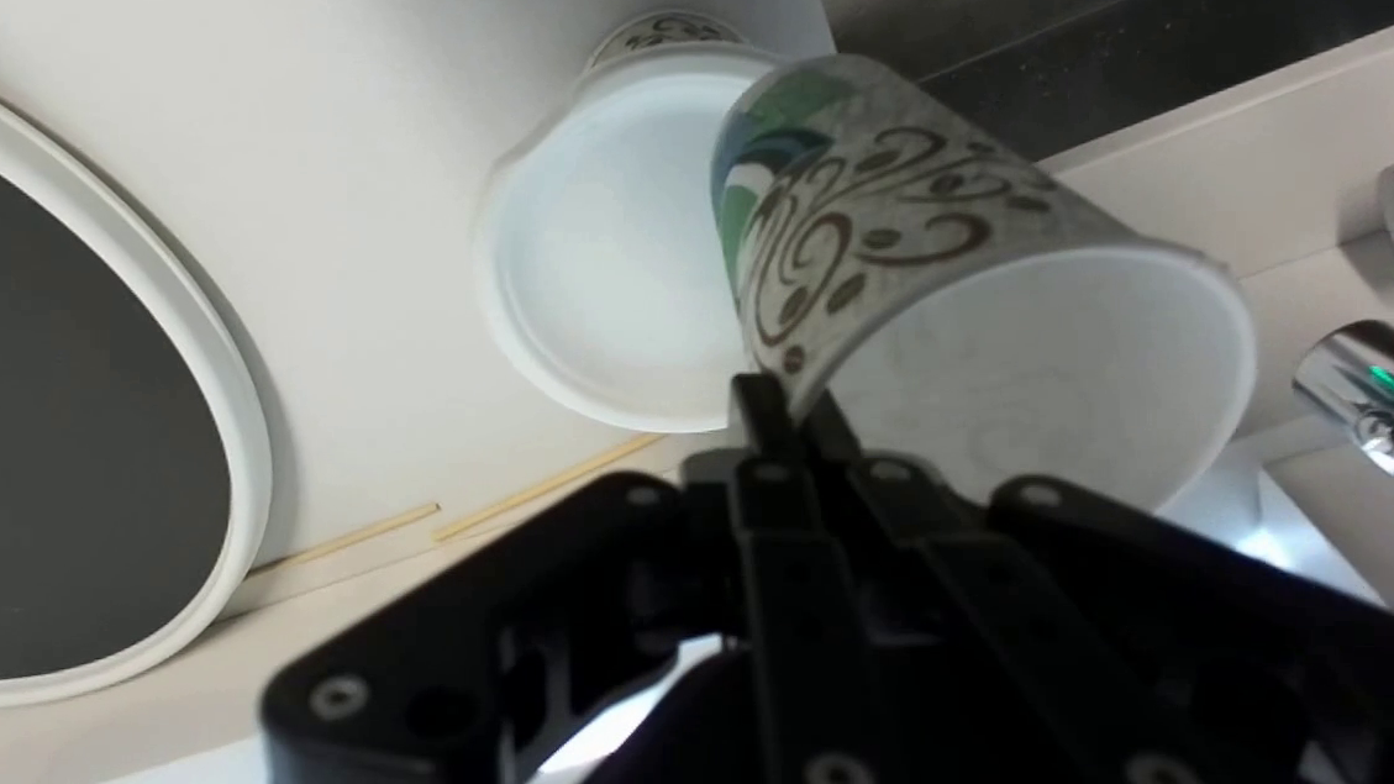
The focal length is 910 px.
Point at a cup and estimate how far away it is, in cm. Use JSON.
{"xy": [1024, 341], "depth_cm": 18.4}
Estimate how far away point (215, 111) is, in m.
0.408
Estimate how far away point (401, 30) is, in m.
0.390
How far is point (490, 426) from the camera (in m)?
0.521
